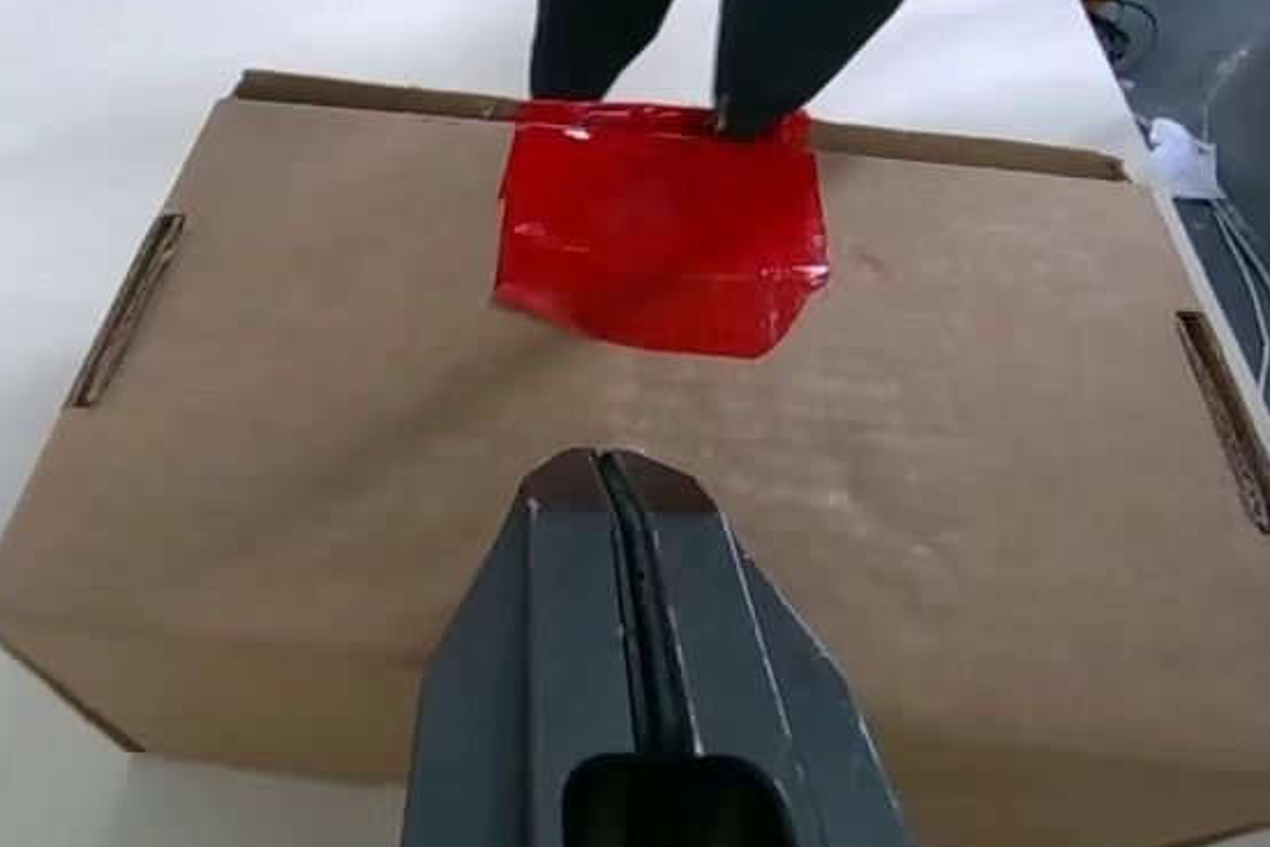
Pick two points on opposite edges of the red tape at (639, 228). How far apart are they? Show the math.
Physical span ~ 4.5 cm
Opposite edges: (503, 221), (823, 238)
Span in the image = sqrt((823 - 503)**2 + (238 - 221)**2) = 320 px
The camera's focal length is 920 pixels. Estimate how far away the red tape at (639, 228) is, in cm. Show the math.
Distance from the camera = focal length * physical span / span in the image = 920 * 4.5 / 320 = 12.9 cm
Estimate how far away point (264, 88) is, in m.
0.152
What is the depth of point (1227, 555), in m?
0.104
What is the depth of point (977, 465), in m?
0.106
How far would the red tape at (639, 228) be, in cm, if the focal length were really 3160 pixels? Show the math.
Distance from the camera = focal length * physical span / span in the image = 3160 * 4.5 / 320 = 44.4 cm
